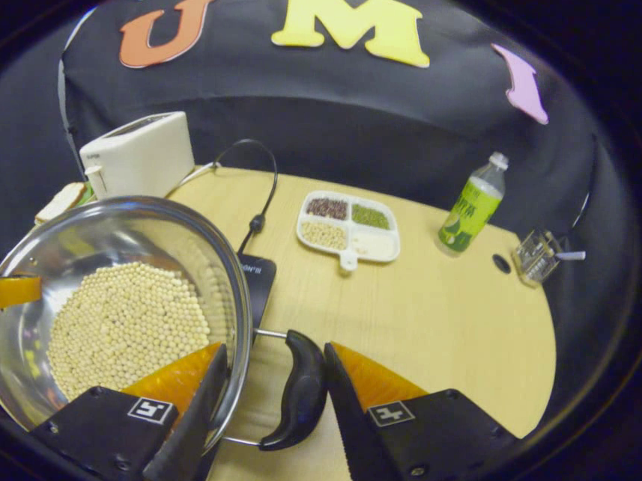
Prompt: Compute the depth of the cooktop at [255, 284] in camera coordinates. (Unit: cm)
Response: I'd estimate 22.1 cm.

Prompt: Compute the depth of point [452, 114] in camera coordinates. (Unit: cm)
Response: I'd estimate 44.8 cm.

Prompt: Compute the depth of point [309, 253] in camera coordinates. (Unit: cm)
Response: I'd estimate 33.4 cm.

Prompt: Compute the depth of point [376, 372] in camera coordinates. (Unit: cm)
Response: I'd estimate 10.3 cm.

Prompt: Compute the depth of point [349, 216] in camera coordinates. (Unit: cm)
Response: I'd estimate 38.8 cm.

Prompt: Compute the depth of point [175, 99] in camera coordinates. (Unit: cm)
Response: I'd estimate 43.5 cm.

Prompt: Point [294, 244] or point [138, 393]: which one is farther away from the camera?
Response: That would be point [294, 244].

